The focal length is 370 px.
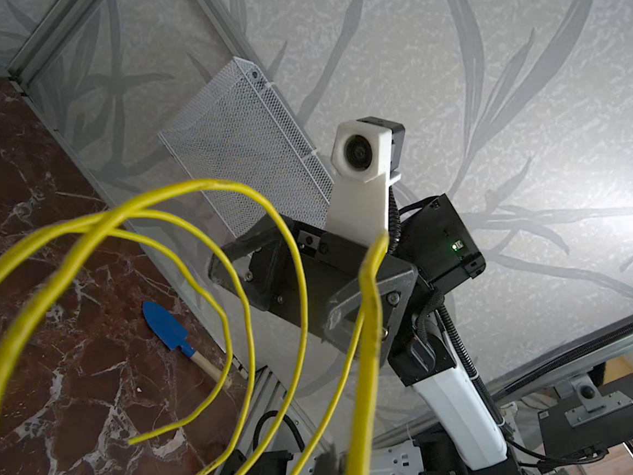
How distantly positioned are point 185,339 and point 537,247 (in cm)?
68.3

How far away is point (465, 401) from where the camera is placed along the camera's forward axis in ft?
1.224

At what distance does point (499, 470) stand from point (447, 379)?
0.160 metres

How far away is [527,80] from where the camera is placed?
60.4cm

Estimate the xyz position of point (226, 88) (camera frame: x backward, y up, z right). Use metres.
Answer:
(-0.626, 0.224, -0.144)

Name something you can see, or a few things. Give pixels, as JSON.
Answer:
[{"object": "pale-yellow wire", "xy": [366, 346]}]

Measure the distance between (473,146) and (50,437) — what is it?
2.421 ft

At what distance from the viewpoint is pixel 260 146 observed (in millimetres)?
681

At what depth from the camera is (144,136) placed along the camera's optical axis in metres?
0.763

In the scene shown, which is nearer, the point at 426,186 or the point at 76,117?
the point at 426,186

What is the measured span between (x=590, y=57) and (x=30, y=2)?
91.5cm

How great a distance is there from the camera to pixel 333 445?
0.811 meters

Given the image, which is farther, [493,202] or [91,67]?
[91,67]

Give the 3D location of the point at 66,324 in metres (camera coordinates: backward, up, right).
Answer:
(-0.544, -0.118, -0.356)

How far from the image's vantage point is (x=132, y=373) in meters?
0.585

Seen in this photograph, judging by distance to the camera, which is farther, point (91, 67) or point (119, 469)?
point (91, 67)

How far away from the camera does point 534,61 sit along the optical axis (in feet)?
1.954

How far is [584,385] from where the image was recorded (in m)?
0.688
